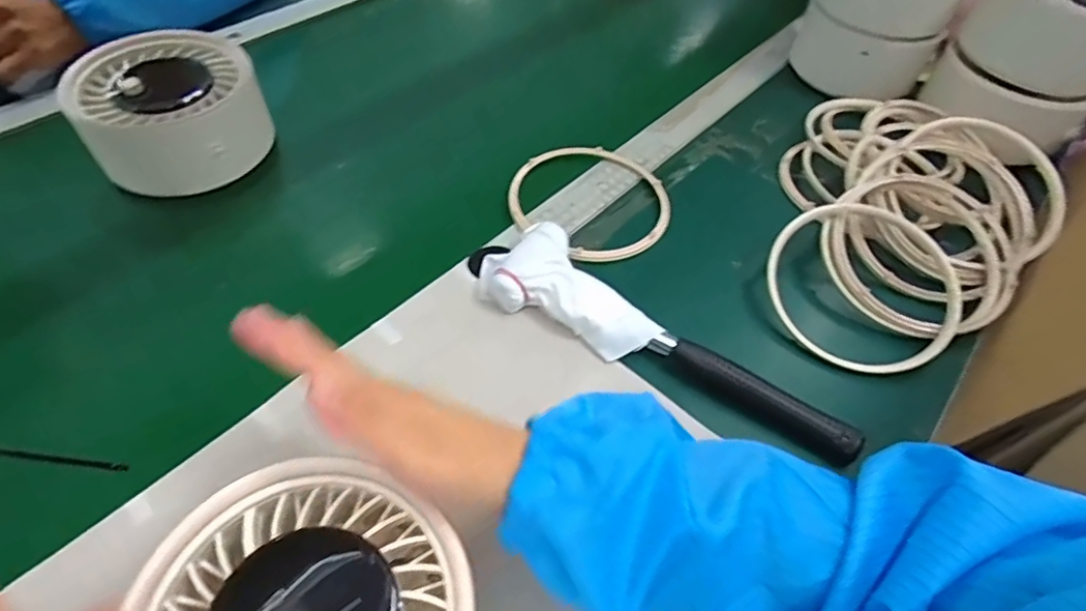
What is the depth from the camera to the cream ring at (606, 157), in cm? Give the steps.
Opposite edges: (507, 204), (671, 204)
True size parallel to the image plane ≈ 14.1 cm
Size in the image = 671 - 507 = 164 px
Focal length ≈ 580 px
Depth = focal length * true size / size in the image = 580 * 14.1 / 164 = 49.9 cm
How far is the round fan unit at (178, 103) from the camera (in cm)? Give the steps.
Opposite edges: (62, 113), (271, 114)
True size parallel to the image plane ≈ 18.2 cm
Size in the image = sqrt((271 - 62)^2 + (114 - 113)^2) = 209 px
Depth = focal length * true size / size in the image = 580 * 18.2 / 209 = 50.5 cm
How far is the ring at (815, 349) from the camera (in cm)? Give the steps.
Opposite edges: (767, 289), (961, 289)
True size parallel to the image plane ≈ 14.7 cm
Size in the image = 961 - 767 = 194 px
Depth = focal length * true size / size in the image = 580 * 14.7 / 194 = 43.9 cm
